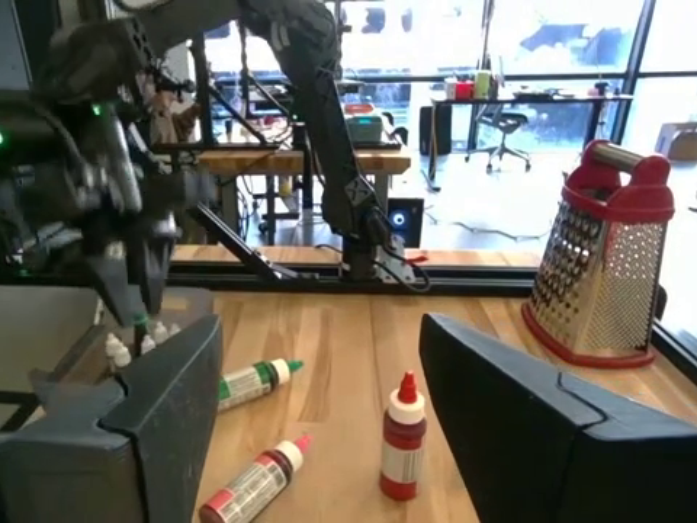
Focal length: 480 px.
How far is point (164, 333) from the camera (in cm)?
57.3
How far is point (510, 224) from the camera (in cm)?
317.7
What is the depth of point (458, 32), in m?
3.754
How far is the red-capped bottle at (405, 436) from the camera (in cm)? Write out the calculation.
Real size ~ 3.0 cm
Opposite edges: (384, 435), (423, 437)
Apparent size = sqrt((423 - 384)**2 + (437 - 435)**2) = 39 px
Depth = focal length * real size / apparent size = 480 * 3.0 / 39 = 36.9 cm
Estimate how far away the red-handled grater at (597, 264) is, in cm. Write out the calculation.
Real size ~ 25.6 cm
Opposite edges: (583, 365), (614, 145)
Apparent size = sqrt((614 - 583)**2 + (365 - 145)**2) = 222 px
Depth = focal length * real size / apparent size = 480 * 25.6 / 222 = 55.4 cm
